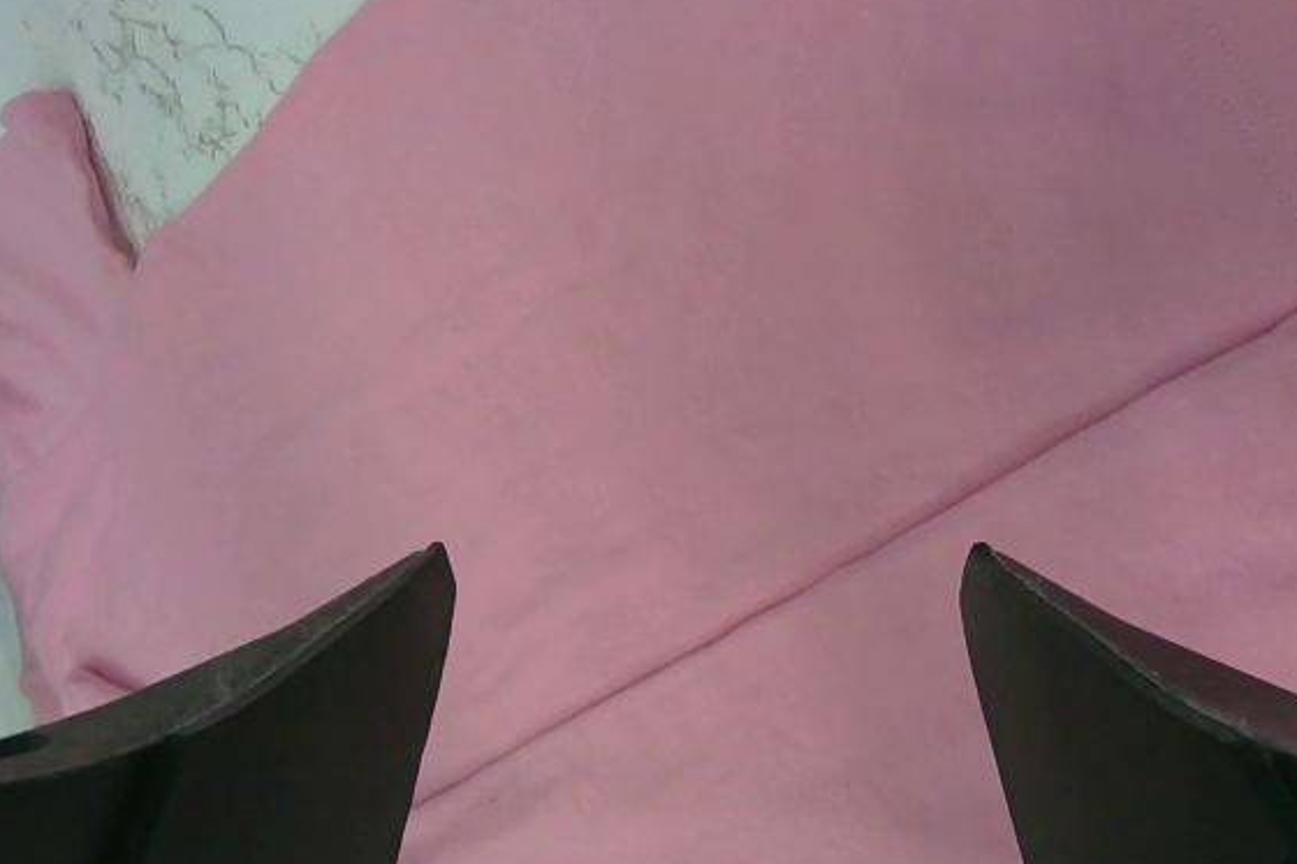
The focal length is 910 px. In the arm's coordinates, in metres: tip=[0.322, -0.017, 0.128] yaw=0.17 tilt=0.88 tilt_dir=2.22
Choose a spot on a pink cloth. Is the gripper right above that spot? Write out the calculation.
Pink cloth: pixel (712, 260)
Where the gripper would land: (915, 483)
Offset right in the image ≈ -0.062 m
Offset up in the image ≈ 0.063 m
Image right, in the arm's axes = (cos(yaw), sin(yaw)) = (cos(0.17), sin(0.17)) = (0.986, 0.169)
Image up, in the arm's axes = (-sin(yaw), cos(yaw)) = (-0.169, 0.986)
Move = offset right * image right + offset up * image up = -0.062 * (0.986, 0.169) + 0.063 * (-0.169, 0.986) = (-0.072, 0.052) m
Target = tip + move = (0.322, -0.017) + (-0.072, 0.052) = (0.250, 0.035) m
Distance to move = sqrt((-0.072)^2 + 0.052^2) = 0.089 m
Lined up (within 0.02 m)? 0.089 >= 0.02, so no
